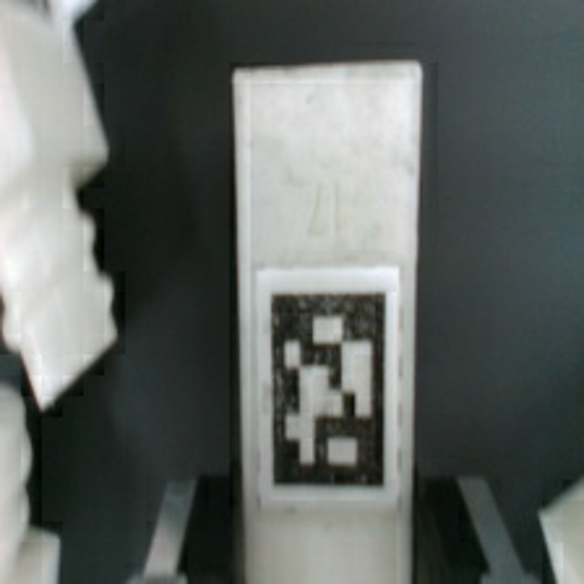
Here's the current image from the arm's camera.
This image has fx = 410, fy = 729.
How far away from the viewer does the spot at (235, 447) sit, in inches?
Roughly 5.0 in.
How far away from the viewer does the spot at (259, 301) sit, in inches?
Roughly 2.9 in.
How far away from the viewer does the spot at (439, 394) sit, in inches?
Roughly 4.8 in.
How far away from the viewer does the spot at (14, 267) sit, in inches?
Roughly 3.7 in.
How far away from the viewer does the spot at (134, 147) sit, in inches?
Roughly 4.8 in.
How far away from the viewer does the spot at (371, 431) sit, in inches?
Roughly 3.0 in.
